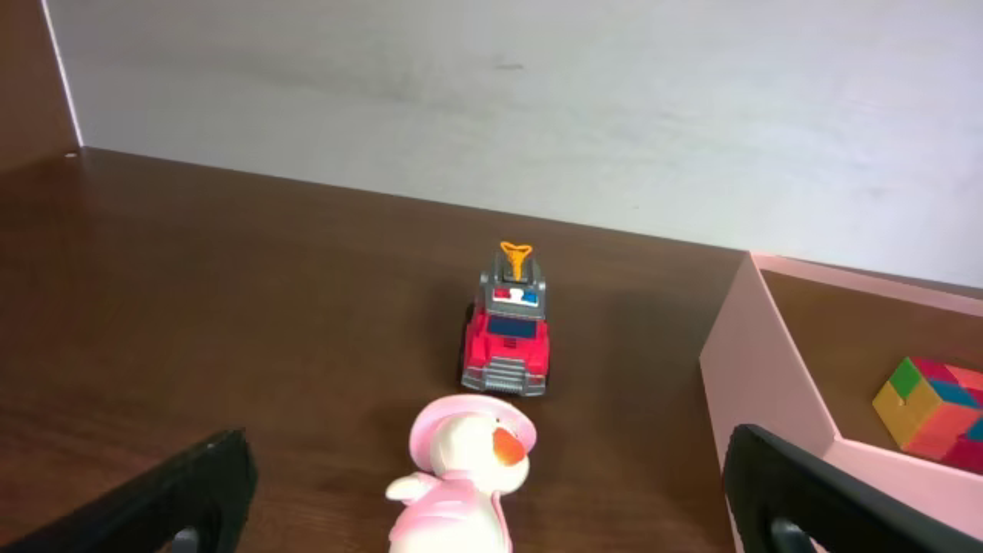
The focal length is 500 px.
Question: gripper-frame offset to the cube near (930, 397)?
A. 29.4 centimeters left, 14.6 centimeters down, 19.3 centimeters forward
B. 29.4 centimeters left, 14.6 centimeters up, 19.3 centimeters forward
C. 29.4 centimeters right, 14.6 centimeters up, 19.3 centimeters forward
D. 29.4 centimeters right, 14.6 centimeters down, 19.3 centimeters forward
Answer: D

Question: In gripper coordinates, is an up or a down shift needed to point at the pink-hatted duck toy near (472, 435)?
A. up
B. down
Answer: B

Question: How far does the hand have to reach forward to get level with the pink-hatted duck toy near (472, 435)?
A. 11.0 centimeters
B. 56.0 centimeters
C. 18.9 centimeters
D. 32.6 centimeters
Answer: A

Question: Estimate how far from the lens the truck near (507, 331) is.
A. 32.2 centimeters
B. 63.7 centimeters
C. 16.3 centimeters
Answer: A

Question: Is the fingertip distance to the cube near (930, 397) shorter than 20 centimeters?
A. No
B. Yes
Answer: A

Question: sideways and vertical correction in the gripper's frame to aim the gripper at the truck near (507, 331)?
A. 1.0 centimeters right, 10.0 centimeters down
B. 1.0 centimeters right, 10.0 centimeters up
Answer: A

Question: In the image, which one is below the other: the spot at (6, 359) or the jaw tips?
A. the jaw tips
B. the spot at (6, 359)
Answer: A

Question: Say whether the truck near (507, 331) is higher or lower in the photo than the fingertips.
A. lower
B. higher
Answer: B

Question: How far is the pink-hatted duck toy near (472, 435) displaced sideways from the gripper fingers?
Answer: 0.9 centimeters left

